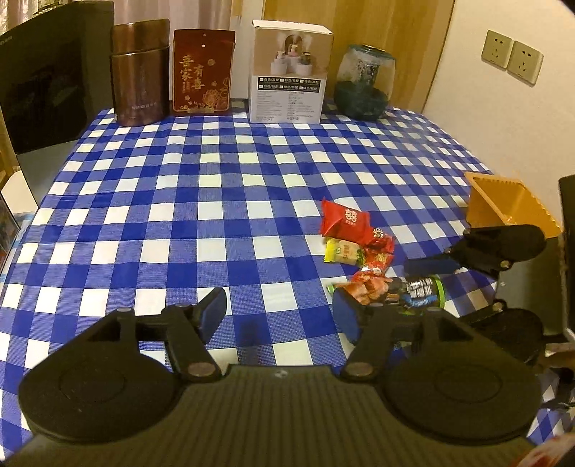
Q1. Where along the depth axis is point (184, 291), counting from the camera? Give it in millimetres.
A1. 214 mm.

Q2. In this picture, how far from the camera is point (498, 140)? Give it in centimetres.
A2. 44.8 cm.

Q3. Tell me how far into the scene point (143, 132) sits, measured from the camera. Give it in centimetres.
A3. 39.8 cm.

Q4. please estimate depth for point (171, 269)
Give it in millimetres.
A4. 227 mm.

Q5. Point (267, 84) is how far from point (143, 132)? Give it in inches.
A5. 8.9 in.

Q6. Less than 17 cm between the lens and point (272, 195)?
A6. No.

